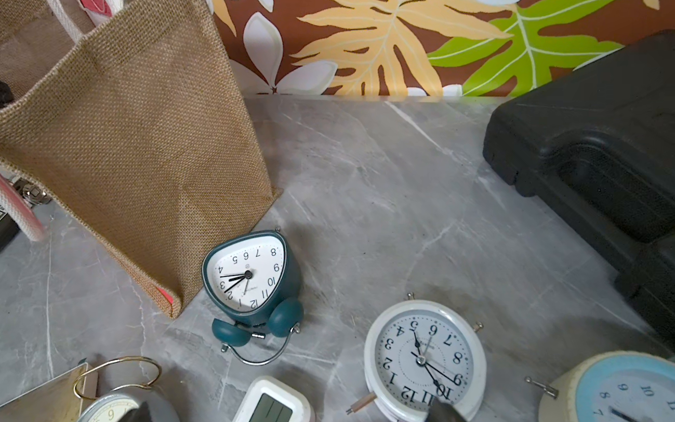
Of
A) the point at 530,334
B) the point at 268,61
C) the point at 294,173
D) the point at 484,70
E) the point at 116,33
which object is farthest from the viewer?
the point at 268,61

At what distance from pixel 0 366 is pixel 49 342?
0.061 m

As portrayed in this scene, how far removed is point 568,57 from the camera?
0.448 metres

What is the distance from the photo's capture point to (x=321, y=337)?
321 millimetres

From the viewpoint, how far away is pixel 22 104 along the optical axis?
7.38 inches

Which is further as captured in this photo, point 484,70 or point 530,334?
point 484,70

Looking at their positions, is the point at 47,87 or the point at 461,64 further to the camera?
the point at 461,64

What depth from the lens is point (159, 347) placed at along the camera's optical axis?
12.92 inches

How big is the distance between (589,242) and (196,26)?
13.76 inches

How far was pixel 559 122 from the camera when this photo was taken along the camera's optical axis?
34.1cm

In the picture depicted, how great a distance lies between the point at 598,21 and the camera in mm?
415

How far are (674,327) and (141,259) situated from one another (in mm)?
409

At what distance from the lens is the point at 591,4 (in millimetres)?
406

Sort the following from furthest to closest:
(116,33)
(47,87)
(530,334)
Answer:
(530,334) > (116,33) > (47,87)

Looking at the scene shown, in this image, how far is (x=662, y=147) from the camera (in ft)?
1.027

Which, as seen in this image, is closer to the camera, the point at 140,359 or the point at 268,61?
the point at 140,359

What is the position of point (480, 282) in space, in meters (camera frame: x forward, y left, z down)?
(0.335, -0.123, 0.060)

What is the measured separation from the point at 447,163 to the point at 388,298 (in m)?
0.167

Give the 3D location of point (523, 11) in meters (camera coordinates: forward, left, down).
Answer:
(0.421, -0.192, -0.197)

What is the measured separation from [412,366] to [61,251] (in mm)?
460

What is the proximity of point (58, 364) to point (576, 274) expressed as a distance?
0.510m

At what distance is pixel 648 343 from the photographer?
29.5 centimetres

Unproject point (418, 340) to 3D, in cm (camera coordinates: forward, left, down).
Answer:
(27.4, -5.8, 9.2)
